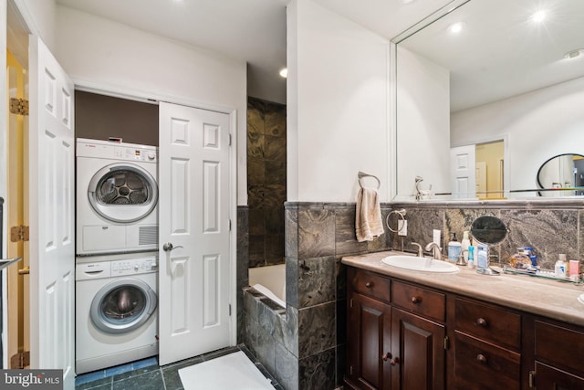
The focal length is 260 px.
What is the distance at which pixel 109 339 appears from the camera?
2.02m

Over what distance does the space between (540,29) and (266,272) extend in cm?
303

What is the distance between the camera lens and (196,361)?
213 cm

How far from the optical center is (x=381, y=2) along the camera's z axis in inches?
68.2

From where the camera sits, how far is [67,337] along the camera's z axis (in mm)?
1683

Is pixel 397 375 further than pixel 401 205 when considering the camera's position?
No

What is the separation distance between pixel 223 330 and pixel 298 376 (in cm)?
98

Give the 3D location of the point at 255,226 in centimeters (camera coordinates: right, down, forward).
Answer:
(-45, 39, 326)

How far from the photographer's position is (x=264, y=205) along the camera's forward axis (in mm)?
3311

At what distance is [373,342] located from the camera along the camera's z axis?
156 cm

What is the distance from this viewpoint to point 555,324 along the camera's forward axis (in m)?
0.91

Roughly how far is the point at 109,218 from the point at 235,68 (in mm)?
1683

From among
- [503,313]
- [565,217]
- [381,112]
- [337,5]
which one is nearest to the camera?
[503,313]

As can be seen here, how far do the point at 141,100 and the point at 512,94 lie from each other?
2.61 m

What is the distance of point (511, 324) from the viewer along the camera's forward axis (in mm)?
1005

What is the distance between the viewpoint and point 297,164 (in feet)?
5.49

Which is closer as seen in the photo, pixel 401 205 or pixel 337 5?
pixel 337 5

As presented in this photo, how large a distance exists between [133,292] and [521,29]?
3302mm

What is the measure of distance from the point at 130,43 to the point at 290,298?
7.30 feet

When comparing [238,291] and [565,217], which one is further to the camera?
[238,291]

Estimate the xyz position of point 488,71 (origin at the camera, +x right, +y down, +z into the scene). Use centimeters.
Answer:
(133, -83, 176)

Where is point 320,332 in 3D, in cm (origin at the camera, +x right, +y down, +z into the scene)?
(19, 90, 171)

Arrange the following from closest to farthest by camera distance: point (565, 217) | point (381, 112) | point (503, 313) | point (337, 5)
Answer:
point (503, 313) → point (565, 217) → point (337, 5) → point (381, 112)
